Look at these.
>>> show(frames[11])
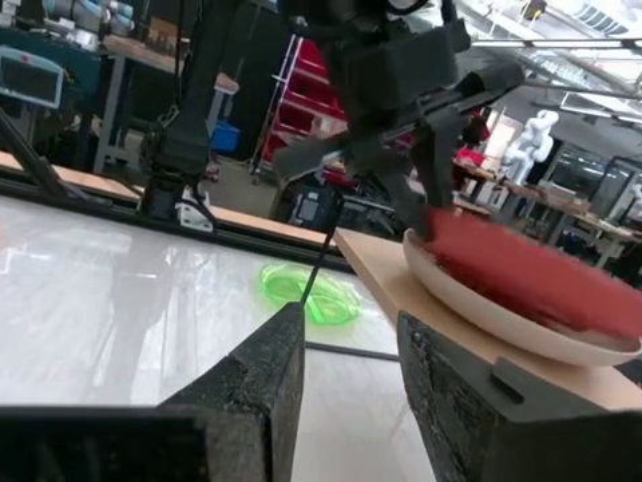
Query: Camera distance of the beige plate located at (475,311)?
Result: about 29.0 cm
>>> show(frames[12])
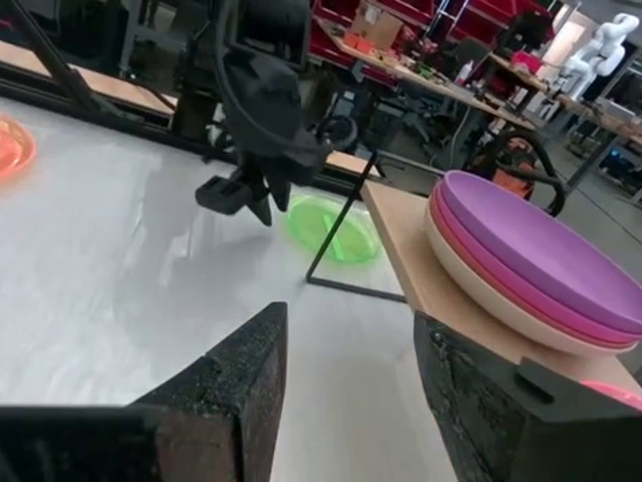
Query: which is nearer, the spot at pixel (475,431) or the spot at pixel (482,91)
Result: the spot at pixel (475,431)
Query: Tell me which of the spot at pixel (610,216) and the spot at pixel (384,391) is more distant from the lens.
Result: the spot at pixel (610,216)
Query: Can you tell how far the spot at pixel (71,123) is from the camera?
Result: about 54.2 cm
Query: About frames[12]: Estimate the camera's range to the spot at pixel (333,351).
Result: about 44.1 cm
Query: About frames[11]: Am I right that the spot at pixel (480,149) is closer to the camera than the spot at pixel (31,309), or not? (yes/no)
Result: no
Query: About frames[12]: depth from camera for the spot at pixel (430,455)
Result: about 39.3 cm
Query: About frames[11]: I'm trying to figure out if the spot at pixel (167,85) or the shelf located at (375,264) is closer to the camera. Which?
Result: the shelf located at (375,264)
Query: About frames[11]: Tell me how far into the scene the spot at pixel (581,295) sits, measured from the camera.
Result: about 28.1 cm
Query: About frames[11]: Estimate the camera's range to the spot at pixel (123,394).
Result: about 33.0 cm
